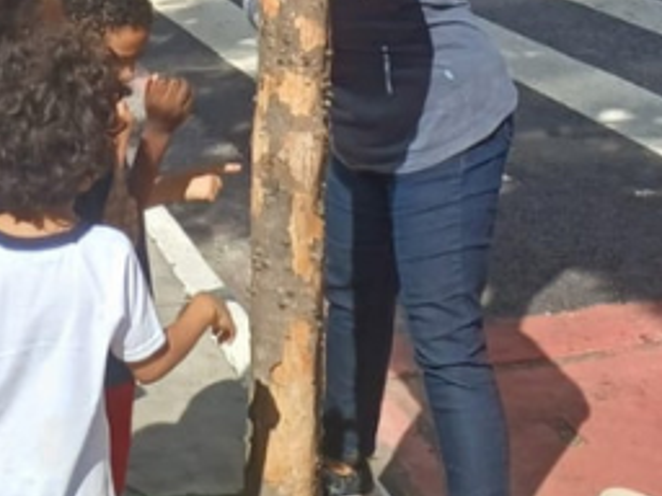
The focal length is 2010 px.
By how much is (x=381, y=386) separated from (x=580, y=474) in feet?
2.83

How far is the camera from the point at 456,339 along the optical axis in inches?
173

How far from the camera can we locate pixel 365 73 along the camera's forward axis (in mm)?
4396

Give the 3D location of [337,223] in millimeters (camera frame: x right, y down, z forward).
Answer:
(14, -58, 4772)

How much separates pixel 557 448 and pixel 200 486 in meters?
1.10

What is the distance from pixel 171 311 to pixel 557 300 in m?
1.37

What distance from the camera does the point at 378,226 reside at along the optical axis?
4.75 m

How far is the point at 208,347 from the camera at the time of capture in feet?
21.1

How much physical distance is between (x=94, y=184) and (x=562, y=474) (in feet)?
8.20

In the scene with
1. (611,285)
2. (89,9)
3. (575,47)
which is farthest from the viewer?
(575,47)

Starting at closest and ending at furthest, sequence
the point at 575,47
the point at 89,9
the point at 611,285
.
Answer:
the point at 89,9, the point at 611,285, the point at 575,47

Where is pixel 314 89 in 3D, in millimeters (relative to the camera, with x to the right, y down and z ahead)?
(-33, -298, 3789)

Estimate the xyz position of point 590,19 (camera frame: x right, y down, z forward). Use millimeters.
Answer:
(1442, -1279, 11475)

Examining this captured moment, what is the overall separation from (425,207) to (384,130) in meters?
0.19

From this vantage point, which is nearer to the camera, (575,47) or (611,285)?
(611,285)

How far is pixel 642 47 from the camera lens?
10.8m

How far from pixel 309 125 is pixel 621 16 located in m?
7.96

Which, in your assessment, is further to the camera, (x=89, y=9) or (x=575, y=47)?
(x=575, y=47)

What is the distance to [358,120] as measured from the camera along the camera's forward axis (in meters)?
4.45

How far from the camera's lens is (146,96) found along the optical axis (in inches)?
156

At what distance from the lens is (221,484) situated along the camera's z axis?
533 cm

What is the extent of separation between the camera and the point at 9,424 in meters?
3.24
